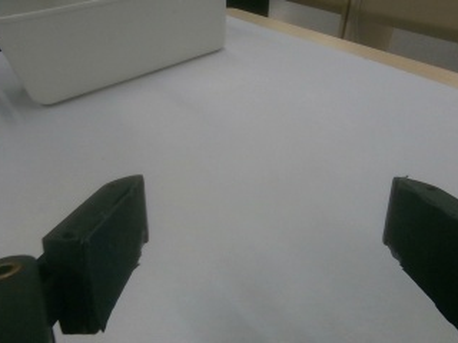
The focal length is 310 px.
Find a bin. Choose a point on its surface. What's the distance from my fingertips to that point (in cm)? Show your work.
Where the fingertips would meet: at (261, 189), depth ≈ 11.2 cm
Bin: at (99, 43), depth ≈ 33.7 cm
Ahead = object depth − fingertip depth = 33.7 − 11.2 = 22.5 cm
Right of the fingertips ≈ -15.9 cm
Down from the fingertips ≈ -14.6 cm
Distance = √(ahead² + right² + down²) = √(22.5² + (-15.9)² + (-14.6)²) = 31.2 cm
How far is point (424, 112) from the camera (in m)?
0.316
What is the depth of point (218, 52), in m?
0.449
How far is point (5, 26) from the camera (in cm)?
28.6
